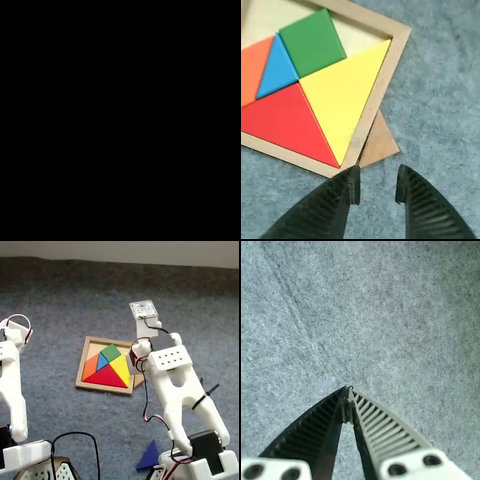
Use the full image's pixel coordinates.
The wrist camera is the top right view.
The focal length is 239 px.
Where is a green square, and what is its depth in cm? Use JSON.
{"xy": [311, 41], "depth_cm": 16.2}
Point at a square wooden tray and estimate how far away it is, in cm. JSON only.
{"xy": [397, 47], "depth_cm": 16.2}
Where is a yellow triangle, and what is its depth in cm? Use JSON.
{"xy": [343, 90], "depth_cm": 16.7}
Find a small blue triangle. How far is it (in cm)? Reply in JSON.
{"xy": [277, 69], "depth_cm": 16.6}
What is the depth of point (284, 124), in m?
0.173
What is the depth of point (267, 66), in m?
0.166
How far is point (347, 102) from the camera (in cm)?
16.9
